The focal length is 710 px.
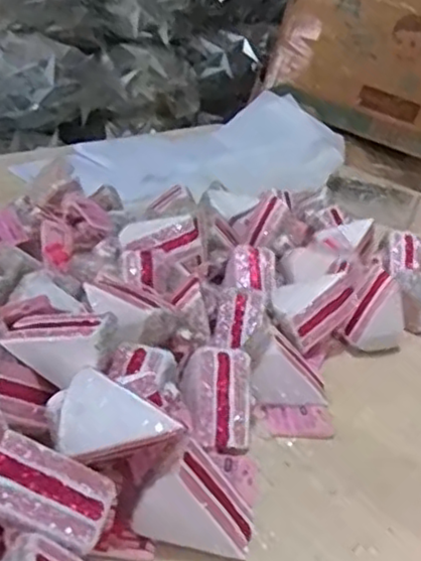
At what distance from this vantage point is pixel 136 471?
0.565 meters

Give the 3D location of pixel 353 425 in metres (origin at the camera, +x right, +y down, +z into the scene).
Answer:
(0.138, 0.140, 0.693)

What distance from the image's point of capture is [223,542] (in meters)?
0.531

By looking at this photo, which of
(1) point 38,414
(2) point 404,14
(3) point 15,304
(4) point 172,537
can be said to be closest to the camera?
(4) point 172,537

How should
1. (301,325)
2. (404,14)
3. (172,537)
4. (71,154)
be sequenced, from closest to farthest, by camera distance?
(172,537), (301,325), (71,154), (404,14)

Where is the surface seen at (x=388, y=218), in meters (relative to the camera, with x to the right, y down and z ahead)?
(0.303, -0.107, 1.209)

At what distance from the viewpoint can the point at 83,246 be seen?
0.867 meters

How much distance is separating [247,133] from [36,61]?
1566 millimetres

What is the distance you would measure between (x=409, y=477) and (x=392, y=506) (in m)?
0.042

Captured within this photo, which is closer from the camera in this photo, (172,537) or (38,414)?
(172,537)

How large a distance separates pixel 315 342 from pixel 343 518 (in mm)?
227

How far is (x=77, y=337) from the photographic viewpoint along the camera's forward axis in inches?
23.97

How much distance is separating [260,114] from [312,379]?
2.789ft

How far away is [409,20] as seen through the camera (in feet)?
8.298

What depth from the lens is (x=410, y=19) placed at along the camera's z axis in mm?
2529

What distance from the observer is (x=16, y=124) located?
274.5cm

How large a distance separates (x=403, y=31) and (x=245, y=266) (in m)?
2.009

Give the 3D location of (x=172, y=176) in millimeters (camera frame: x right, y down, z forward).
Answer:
(-66, -183, 1251)

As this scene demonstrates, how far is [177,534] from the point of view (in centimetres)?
52.9

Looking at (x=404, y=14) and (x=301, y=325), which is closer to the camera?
(x=301, y=325)

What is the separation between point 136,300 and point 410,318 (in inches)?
13.73

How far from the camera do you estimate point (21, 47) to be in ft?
8.783
